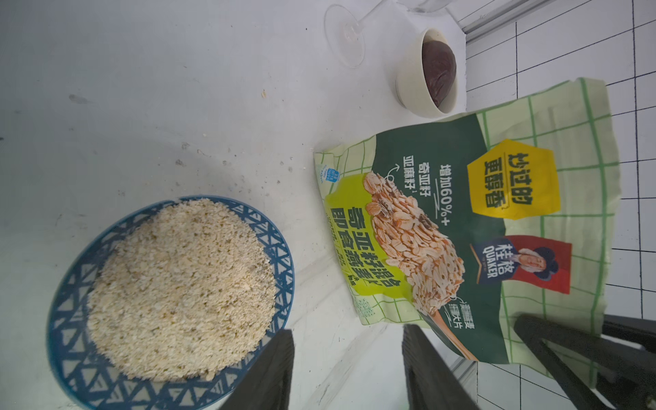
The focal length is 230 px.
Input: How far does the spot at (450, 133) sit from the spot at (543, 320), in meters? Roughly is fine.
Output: 0.12
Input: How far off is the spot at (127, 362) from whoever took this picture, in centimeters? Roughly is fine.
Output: 12
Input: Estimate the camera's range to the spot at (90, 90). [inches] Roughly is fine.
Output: 6
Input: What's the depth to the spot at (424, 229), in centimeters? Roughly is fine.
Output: 17
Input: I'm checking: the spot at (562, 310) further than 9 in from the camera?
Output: No
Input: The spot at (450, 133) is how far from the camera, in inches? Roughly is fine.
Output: 6
